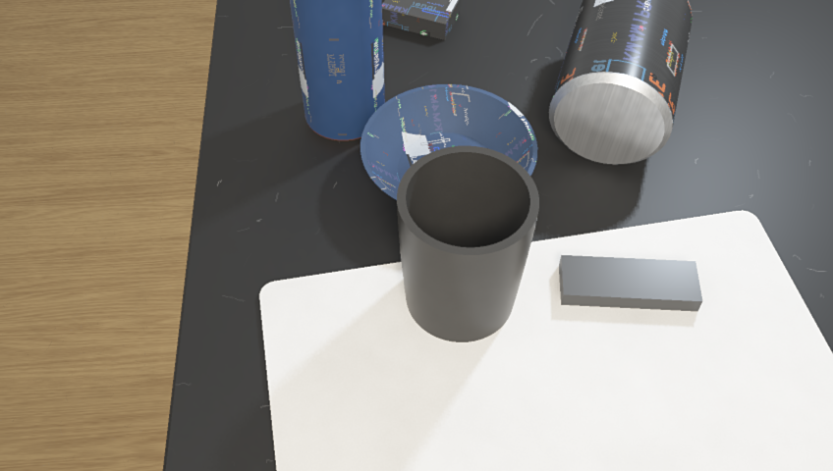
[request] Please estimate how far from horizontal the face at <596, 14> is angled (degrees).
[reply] ~40 deg
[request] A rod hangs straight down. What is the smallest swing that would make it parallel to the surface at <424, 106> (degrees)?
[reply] ~42 deg
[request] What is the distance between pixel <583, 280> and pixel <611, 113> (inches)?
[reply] ~4 inches
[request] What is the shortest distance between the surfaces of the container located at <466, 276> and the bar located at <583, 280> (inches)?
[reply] ~1 inch
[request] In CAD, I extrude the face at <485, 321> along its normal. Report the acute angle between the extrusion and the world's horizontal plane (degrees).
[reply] ~4 deg
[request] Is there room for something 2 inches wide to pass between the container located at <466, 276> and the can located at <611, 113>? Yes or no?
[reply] yes
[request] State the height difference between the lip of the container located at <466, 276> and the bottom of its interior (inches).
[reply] ~3 inches
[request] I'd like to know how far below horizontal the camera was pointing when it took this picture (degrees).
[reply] ~53 deg
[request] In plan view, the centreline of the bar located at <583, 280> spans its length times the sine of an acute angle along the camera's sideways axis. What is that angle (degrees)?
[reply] ~87 deg
